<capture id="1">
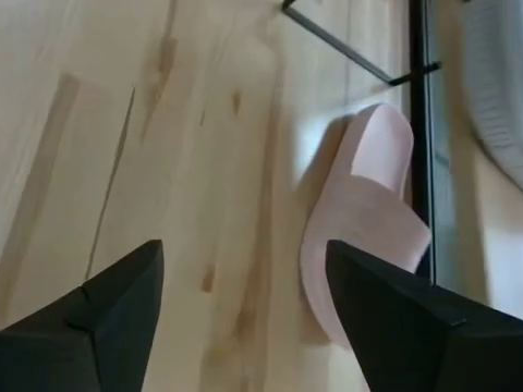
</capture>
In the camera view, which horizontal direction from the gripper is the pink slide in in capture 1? right
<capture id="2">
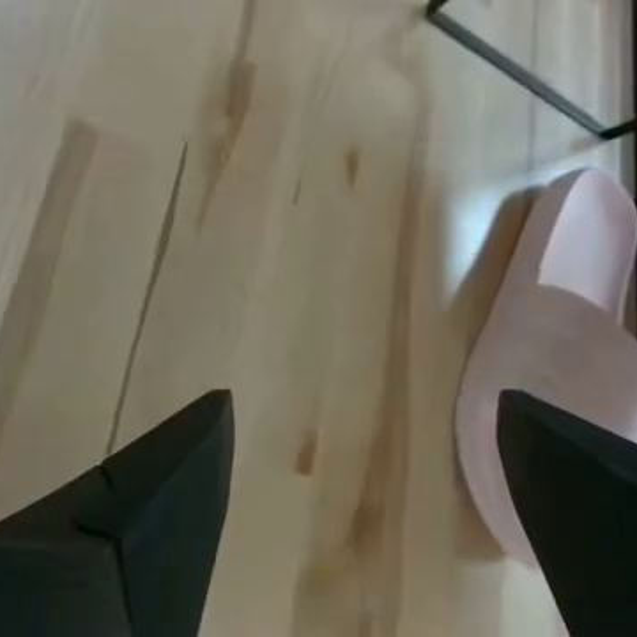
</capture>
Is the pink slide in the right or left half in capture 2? right
